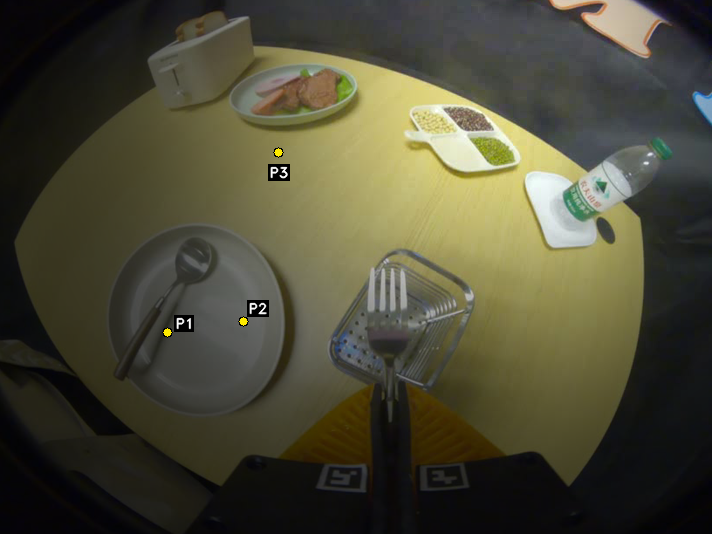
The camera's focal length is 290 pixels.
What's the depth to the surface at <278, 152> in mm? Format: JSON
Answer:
{"estimate_mm": 352}
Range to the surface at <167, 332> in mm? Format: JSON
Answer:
{"estimate_mm": 255}
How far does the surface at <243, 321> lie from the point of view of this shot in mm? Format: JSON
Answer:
{"estimate_mm": 267}
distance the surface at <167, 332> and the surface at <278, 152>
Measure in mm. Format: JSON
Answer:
{"estimate_mm": 292}
